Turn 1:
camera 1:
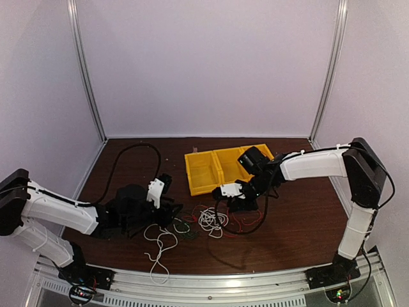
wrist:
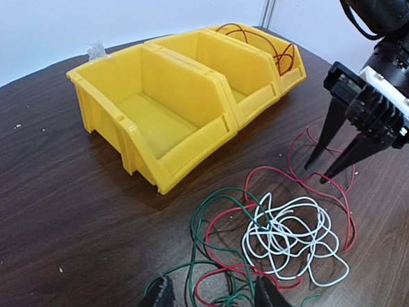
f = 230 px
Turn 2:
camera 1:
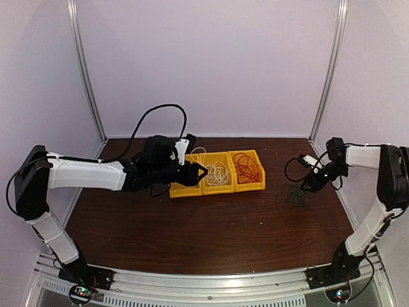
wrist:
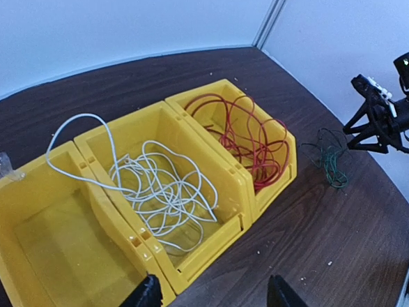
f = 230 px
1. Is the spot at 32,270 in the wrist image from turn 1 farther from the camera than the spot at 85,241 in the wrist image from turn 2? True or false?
false
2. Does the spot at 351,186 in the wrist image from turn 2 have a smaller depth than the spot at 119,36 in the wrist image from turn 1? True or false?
true
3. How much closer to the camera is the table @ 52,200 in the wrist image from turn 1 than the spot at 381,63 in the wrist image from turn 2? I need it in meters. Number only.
0.244
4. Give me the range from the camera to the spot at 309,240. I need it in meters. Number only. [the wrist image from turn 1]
0.216
